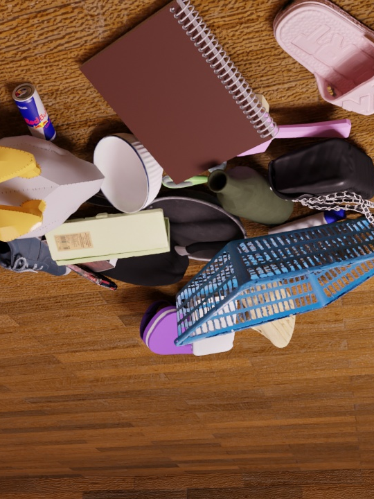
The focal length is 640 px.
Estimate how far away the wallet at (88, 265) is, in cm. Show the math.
Opposite edges: (41, 241), (116, 262)
Actual size ≈ 13.7 cm
Apparent size = √((116 - 41)² + (262 - 241)²) = 78 px
Distance = focal length · actual size / apparent size = 640 · 13.7 / 78 = 112.4 cm
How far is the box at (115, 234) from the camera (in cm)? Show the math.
Opposite edges: (47, 244), (168, 229)
Actual size ≈ 19.3 cm
Apparent size = √((168 - 47)² + (244 - 229)²) = 122 px
Distance = focal length · actual size / apparent size = 640 · 19.3 / 122 = 101.2 cm
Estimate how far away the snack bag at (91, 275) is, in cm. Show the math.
Opposite edges: (67, 265), (117, 288)
Actual size ≈ 10.4 cm
Apparent size = √((117 - 67)² + (288 - 265)²) = 55 px
Distance = focal length · actual size / apparent size = 640 · 10.4 / 55 = 121.0 cm
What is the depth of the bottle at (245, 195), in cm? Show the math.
Opposite edges: (217, 170), (279, 224)
Actual size ≈ 12.1 cm
Apparent size = √((279 - 217)² + (224 - 170)²) = 82 px
Distance = focal length · actual size / apparent size = 640 · 12.1 / 82 = 94.4 cm
